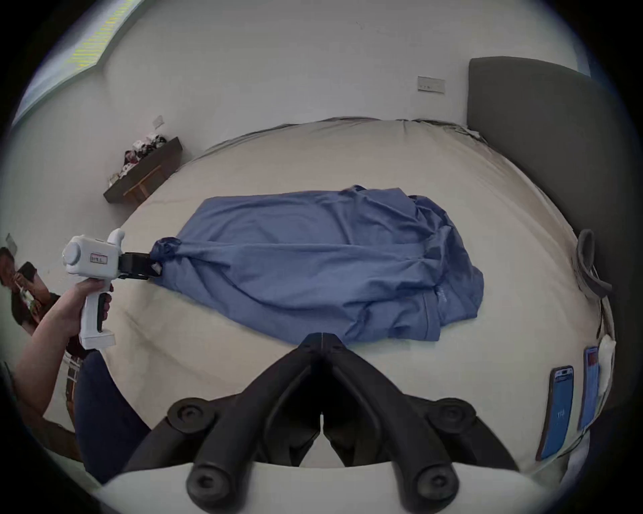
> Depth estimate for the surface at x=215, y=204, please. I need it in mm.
495 millimetres
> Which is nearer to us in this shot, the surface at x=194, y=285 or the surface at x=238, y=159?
the surface at x=194, y=285
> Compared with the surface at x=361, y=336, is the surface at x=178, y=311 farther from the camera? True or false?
true
